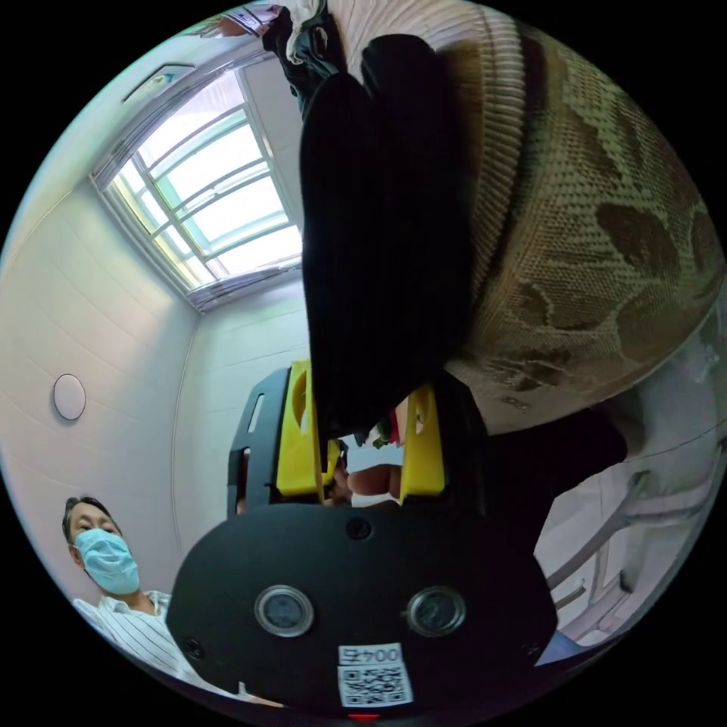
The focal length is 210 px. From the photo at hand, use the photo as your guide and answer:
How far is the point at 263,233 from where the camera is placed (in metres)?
1.863

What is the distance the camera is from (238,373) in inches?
78.11

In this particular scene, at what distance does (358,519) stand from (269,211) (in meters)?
2.562

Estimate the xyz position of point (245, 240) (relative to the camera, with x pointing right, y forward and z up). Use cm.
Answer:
(-132.1, 187.8, 140.7)

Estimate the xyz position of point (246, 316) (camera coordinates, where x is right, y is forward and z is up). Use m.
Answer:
(-1.409, 2.249, 0.602)

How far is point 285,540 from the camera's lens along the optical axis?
0.040 meters

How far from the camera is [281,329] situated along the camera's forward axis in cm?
210.9

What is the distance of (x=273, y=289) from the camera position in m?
2.337

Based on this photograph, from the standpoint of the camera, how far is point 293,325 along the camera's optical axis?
210.6 cm

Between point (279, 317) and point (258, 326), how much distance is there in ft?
0.891

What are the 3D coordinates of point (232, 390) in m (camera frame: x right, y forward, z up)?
(-1.367, 1.922, -0.235)

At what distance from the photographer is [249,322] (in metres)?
2.206

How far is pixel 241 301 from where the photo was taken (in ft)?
7.771

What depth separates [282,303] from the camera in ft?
7.321
